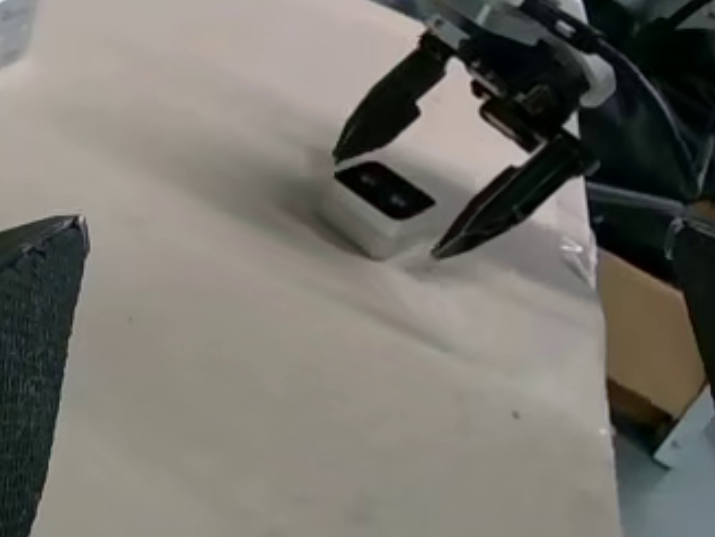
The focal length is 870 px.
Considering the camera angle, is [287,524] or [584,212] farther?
[584,212]

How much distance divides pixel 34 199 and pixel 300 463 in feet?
0.475

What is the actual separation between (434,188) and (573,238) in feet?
0.249

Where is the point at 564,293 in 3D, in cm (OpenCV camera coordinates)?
(9.4, 1.1, 41.0)

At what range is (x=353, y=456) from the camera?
0.908 ft

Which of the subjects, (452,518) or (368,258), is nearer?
(452,518)

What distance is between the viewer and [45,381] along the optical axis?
0.088 meters

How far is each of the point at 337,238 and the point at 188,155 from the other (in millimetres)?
79

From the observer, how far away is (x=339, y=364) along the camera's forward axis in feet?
1.025

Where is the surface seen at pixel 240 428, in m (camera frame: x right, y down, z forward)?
(-0.036, 0.048, 0.269)

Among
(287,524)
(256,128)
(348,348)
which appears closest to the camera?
(287,524)

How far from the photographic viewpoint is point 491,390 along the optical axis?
0.332 m

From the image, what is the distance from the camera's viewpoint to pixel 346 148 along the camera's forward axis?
15.97 inches

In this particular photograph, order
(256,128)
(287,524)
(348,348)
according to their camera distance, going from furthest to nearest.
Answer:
(256,128) > (348,348) > (287,524)

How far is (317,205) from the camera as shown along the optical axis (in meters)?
0.396

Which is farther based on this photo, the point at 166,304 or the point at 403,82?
the point at 403,82

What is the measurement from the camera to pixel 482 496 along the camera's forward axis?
0.936ft

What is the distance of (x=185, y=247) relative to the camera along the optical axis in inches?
13.17

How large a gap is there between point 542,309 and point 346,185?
0.101 meters

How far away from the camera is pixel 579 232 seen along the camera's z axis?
0.469m

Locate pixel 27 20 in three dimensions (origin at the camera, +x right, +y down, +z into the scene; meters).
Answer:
(-0.156, -0.117, 0.393)

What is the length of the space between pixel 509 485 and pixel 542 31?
0.187 meters

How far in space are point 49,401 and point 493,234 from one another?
304mm
